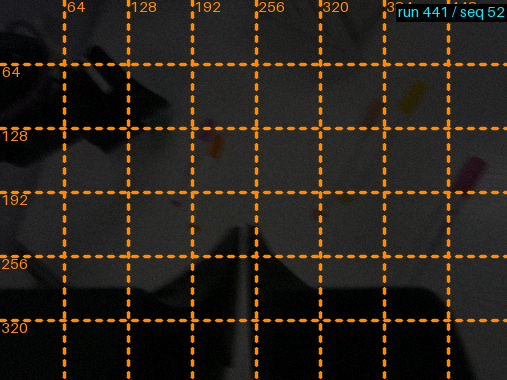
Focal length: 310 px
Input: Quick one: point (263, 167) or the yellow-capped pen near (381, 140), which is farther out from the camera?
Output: As for the yellow-capped pen near (381, 140) and point (263, 167), the farther away is point (263, 167).
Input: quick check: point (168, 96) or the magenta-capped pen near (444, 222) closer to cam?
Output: Out of point (168, 96) and the magenta-capped pen near (444, 222), closest to the camera is the magenta-capped pen near (444, 222).
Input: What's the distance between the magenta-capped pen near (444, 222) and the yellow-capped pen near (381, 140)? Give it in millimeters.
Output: Measured point to point, the magenta-capped pen near (444, 222) and the yellow-capped pen near (381, 140) are 85 millimeters apart.
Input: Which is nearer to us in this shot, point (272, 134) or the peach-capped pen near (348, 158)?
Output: From the camera's viewpoint, the closer of point (272, 134) and the peach-capped pen near (348, 158) is the peach-capped pen near (348, 158).
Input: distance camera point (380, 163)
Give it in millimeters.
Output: The camera is separated from point (380, 163) by 273 millimeters.
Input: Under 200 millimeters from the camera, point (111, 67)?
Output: No.
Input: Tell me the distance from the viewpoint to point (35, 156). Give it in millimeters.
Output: The camera depth at point (35, 156) is 317 millimeters.
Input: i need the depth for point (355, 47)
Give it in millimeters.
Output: The camera depth at point (355, 47) is 309 millimeters.
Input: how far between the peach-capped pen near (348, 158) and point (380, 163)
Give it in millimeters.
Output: As the crow flies, the peach-capped pen near (348, 158) to point (380, 163) is 28 millimeters.
